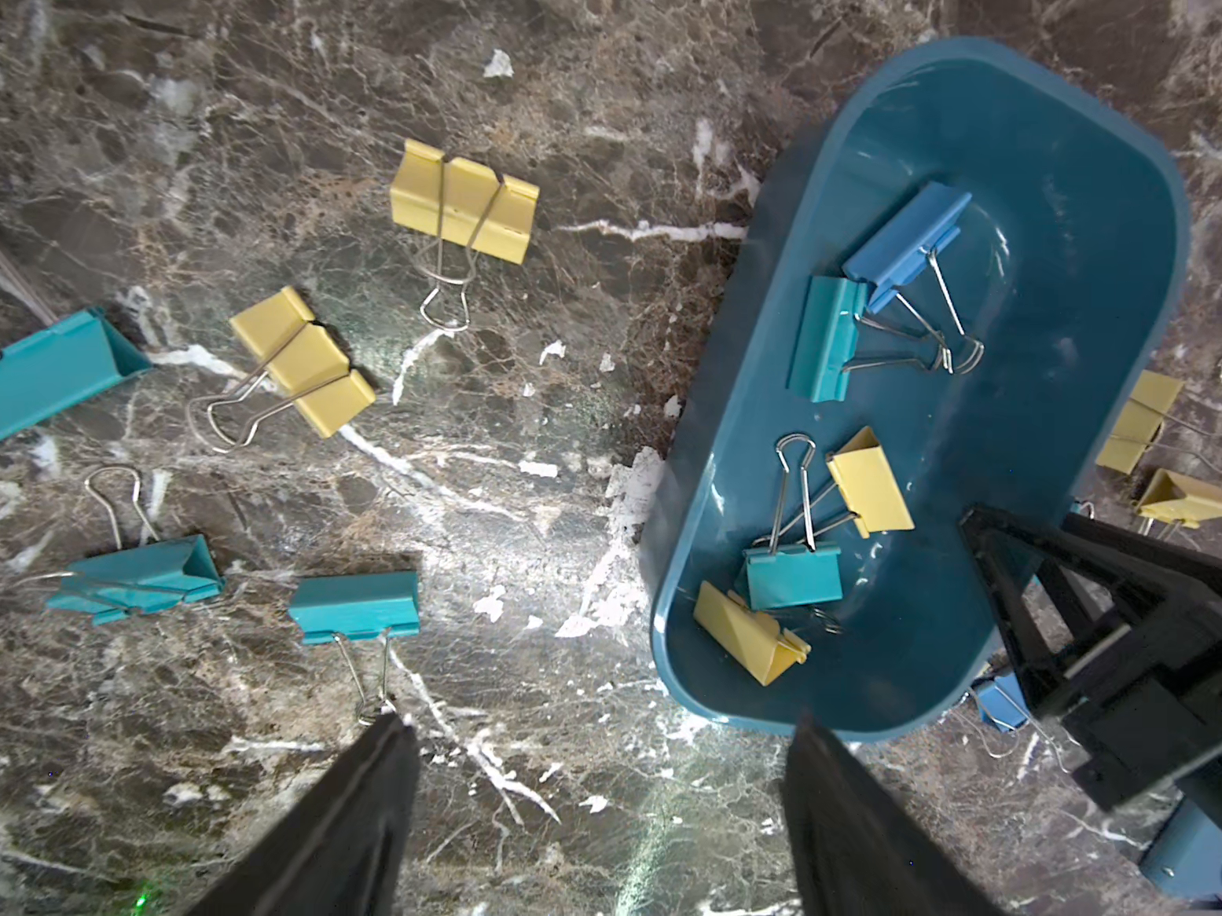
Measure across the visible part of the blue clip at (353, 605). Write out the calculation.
Physical size ≈ 2.7 cm
Edges: (351, 575), (356, 639)
Apparent size = √((356 − 351)² + (639 − 575)²) = 64 px
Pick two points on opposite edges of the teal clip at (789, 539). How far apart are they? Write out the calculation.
Physical size ≈ 7.7 cm
Edges: (778, 441), (797, 605)
Apparent size = √((797 − 778)² + (605 − 441)²) = 165 px
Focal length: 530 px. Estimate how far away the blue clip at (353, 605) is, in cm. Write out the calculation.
Depth = focal length × physical size ÷ apparent size = 530 × 2.7 ÷ 64 = 22.4 cm
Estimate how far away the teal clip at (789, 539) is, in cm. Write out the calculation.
Depth = focal length × physical size ÷ apparent size = 530 × 7.7 ÷ 165 = 24.7 cm
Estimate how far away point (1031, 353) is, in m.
0.235
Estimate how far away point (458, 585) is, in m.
0.253
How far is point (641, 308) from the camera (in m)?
0.231
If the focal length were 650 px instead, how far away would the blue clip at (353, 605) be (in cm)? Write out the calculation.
Depth = focal length × physical size ÷ apparent size = 650 × 2.7 ÷ 64 = 27.4 cm
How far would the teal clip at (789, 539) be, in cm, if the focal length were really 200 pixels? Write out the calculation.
Depth = focal length × physical size ÷ apparent size = 200 × 7.7 ÷ 165 = 9.3 cm
